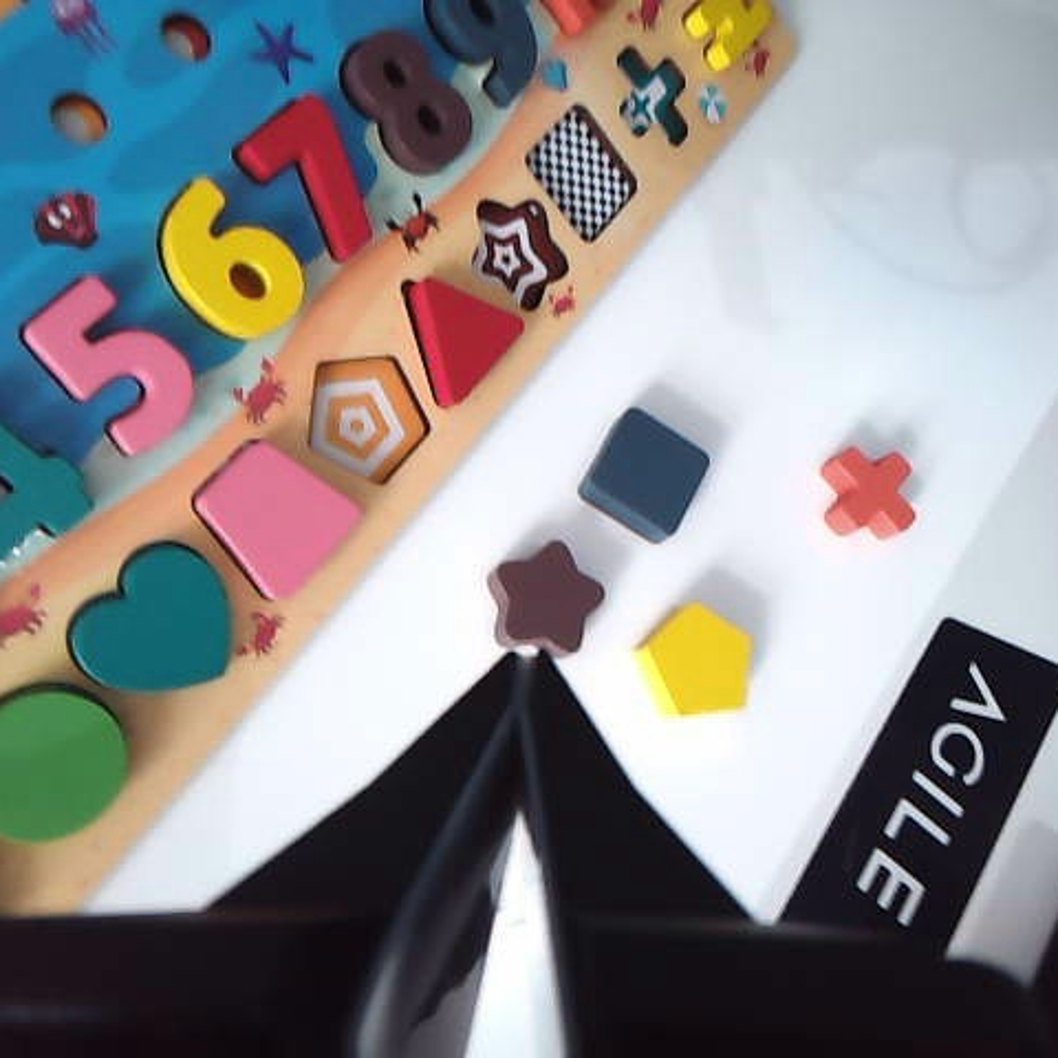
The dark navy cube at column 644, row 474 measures 0.032m across.
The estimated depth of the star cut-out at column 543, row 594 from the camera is 0.291m.
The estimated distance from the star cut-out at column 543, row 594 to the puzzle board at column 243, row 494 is 0.088m.
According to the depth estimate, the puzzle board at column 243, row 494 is 0.254m from the camera.
